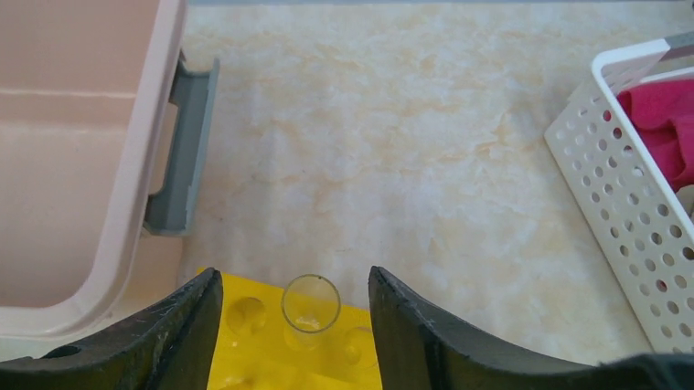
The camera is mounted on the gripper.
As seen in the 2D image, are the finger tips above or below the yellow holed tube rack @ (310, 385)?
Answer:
above
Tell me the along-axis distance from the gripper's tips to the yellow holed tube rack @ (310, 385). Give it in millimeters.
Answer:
8 millimeters
